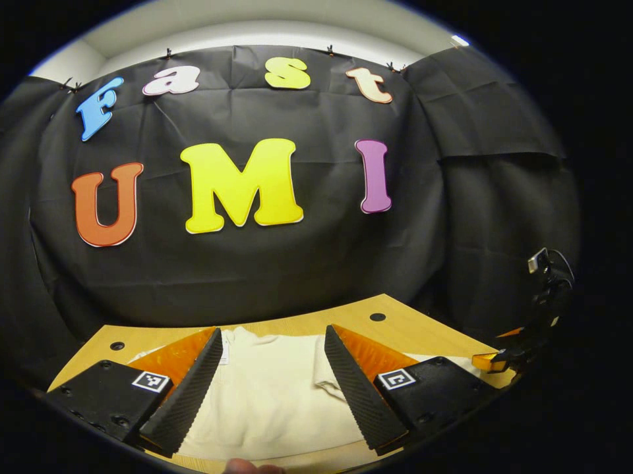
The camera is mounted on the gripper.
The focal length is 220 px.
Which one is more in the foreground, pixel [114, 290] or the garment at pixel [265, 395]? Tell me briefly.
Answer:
The garment at pixel [265, 395], it seems.
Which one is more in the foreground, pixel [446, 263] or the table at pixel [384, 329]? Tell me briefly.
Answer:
The table at pixel [384, 329], it seems.
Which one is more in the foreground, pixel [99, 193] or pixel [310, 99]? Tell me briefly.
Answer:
Pixel [99, 193], it seems.
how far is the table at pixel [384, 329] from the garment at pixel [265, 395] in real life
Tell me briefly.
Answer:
About 39.5cm.
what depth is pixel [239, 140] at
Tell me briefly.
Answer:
About 55.0cm from the camera.
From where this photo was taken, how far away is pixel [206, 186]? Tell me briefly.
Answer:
Around 52.8cm.
